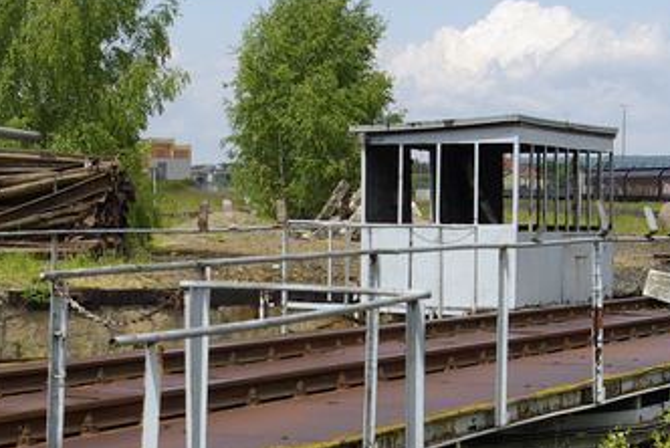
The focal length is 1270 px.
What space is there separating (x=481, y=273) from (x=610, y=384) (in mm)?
7144

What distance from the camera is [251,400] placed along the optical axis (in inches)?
402

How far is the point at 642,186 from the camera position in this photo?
2655 inches

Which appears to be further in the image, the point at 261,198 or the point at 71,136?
the point at 261,198

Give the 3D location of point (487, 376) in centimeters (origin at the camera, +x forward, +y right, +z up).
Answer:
(1195, 143, -143)

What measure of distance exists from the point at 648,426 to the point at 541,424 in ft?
5.36

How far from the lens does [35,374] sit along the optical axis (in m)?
11.2

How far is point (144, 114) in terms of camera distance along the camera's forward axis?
31.2 meters

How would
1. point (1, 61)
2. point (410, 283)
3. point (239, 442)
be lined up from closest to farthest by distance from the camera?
point (239, 442), point (410, 283), point (1, 61)

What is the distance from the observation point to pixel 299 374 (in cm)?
1088

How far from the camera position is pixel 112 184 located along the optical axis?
2416 centimetres

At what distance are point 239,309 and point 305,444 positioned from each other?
11399mm

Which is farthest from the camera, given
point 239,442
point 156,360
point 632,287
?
point 632,287

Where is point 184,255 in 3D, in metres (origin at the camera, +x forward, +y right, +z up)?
(26.70, -3.17, -0.66)

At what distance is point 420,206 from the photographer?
21.1 m

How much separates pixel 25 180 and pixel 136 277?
3.24 m

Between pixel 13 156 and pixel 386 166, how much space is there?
8142 millimetres

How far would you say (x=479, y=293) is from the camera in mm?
18564

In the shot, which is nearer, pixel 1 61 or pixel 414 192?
pixel 414 192

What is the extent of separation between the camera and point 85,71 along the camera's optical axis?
3098 cm

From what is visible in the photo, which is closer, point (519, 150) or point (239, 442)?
point (239, 442)

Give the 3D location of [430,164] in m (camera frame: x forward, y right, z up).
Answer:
(19.20, 1.43, 0.88)

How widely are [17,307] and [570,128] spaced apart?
8.58m
